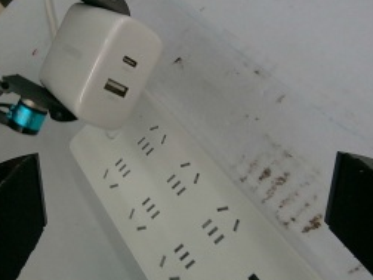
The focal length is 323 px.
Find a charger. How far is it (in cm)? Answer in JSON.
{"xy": [100, 63], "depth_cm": 12.8}
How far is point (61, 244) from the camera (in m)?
0.29
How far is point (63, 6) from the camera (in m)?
0.41
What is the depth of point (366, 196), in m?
0.08
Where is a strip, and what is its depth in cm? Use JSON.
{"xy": [193, 230], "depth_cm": 21.4}
